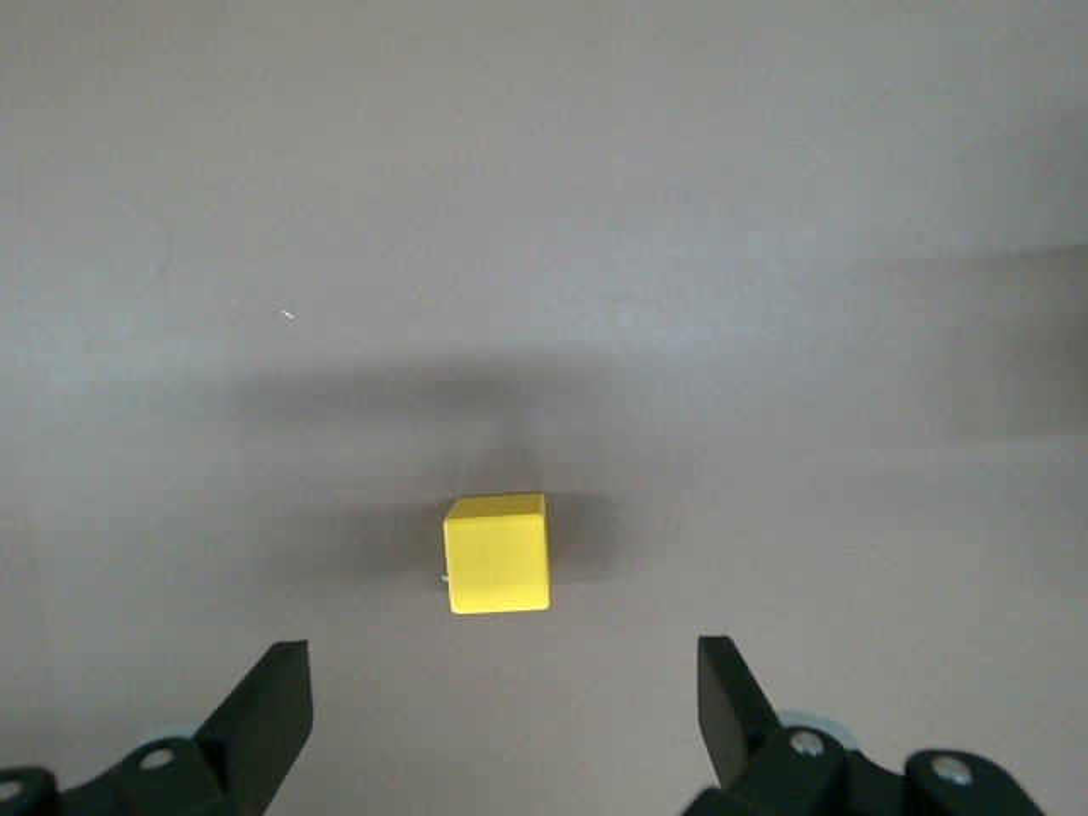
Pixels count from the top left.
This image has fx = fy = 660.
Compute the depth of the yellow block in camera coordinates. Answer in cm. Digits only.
32.1
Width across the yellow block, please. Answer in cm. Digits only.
4.9
